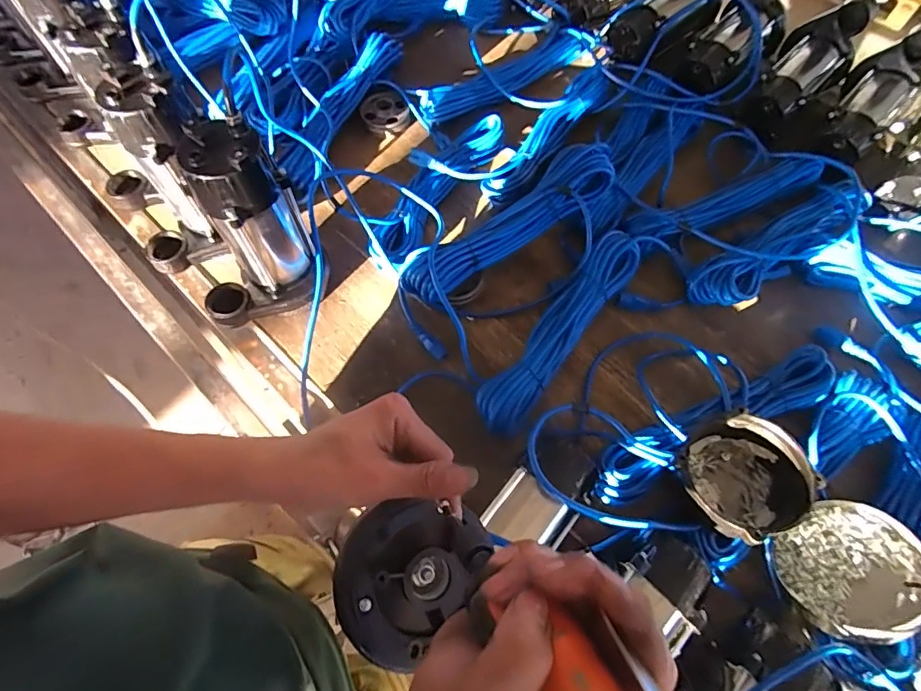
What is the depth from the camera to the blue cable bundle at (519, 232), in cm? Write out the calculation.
Edges: (417, 298), (610, 156)
Real size across the line of sight ~ 34.1 cm
Size in the image = sqrt((610 - 417)**2 + (298 - 156)**2) = 240 px
Focal length ~ 490 px
Distance from the camera = focal length * real size / size in the image = 490 * 34.1 / 240 = 69.6 cm
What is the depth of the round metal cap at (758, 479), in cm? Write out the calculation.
Edges: (712, 422), (784, 531)
Real size across the line of sight ~ 14.2 cm
Size in the image = sqrt((784 - 712)**2 + (531 - 422)**2) = 131 px
Distance from the camera = focal length * real size / size in the image = 490 * 14.2 / 131 = 53.1 cm
